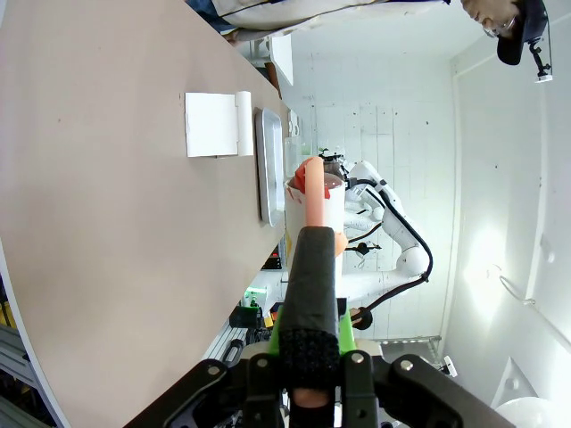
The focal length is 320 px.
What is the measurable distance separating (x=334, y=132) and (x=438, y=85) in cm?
142.1

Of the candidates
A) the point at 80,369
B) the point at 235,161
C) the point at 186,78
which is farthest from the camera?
the point at 235,161

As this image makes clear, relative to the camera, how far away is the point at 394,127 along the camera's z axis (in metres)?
3.581

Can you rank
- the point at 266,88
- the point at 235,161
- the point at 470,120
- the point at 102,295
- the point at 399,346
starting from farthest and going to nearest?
the point at 399,346
the point at 470,120
the point at 266,88
the point at 235,161
the point at 102,295

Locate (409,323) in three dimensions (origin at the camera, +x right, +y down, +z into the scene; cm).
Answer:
(166.6, 141.0, 400.7)

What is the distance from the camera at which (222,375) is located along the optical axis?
0.092 m

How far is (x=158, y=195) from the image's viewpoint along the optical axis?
401 mm

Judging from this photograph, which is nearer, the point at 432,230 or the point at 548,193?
the point at 548,193

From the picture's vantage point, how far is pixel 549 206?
1753 mm

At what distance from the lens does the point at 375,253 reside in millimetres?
3687

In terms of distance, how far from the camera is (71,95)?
0.773ft

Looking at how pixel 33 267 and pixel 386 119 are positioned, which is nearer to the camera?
pixel 33 267

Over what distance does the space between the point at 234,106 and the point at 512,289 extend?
9.055ft

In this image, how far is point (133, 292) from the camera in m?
0.338

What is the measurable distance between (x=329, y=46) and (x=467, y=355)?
12.696 feet

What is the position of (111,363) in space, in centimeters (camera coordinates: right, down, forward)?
(-18.3, 15.2, 28.2)

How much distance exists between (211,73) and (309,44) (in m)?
3.312

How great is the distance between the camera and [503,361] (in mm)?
2230

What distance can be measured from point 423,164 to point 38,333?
3918 mm

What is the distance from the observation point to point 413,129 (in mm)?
3534

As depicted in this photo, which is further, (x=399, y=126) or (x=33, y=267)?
(x=399, y=126)

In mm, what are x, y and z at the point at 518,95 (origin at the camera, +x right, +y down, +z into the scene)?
(1876, -988, 1996)

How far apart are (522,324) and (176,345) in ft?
8.844
